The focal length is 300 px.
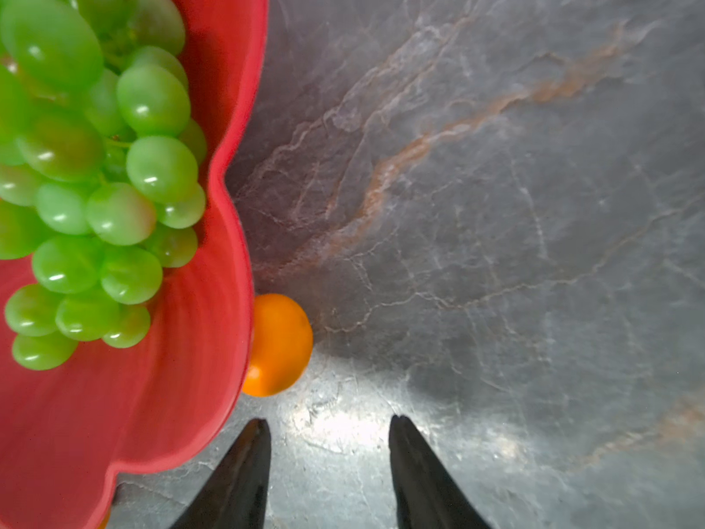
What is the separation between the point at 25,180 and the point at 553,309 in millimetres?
169

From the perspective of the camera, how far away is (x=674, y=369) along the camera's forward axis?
0.10m

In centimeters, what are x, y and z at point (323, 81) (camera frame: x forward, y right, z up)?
(10.6, -1.1, 6.2)

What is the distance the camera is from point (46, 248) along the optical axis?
0.286ft

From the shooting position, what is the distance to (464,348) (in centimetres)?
10.6

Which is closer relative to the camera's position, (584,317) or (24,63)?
(24,63)

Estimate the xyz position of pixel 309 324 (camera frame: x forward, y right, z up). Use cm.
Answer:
(10.9, -1.6, -2.1)

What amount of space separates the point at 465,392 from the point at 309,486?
0.08 meters

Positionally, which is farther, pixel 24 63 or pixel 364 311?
pixel 364 311

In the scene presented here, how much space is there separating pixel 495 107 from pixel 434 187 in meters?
0.03

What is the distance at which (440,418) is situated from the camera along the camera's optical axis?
0.11 m

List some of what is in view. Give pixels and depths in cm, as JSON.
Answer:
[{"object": "stray orange", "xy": [278, 343], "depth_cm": 9.7}]

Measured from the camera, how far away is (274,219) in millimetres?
116

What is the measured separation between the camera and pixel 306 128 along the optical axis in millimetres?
109

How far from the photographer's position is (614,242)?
94 millimetres

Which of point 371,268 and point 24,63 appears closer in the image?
point 24,63

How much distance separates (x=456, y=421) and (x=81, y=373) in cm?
16.1

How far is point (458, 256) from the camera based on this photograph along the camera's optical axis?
10.4 centimetres
